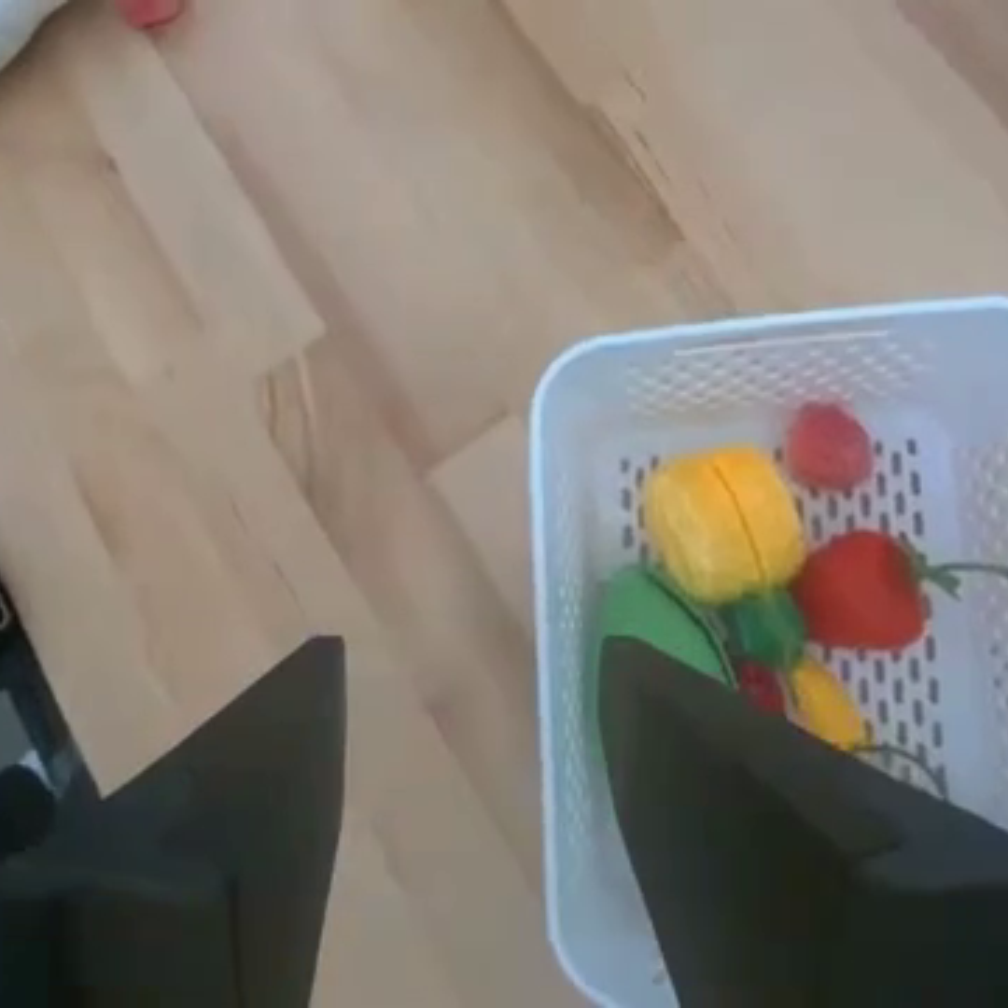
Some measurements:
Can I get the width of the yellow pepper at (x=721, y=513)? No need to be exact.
47 mm.
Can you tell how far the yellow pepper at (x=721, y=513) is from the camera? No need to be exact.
295 mm.
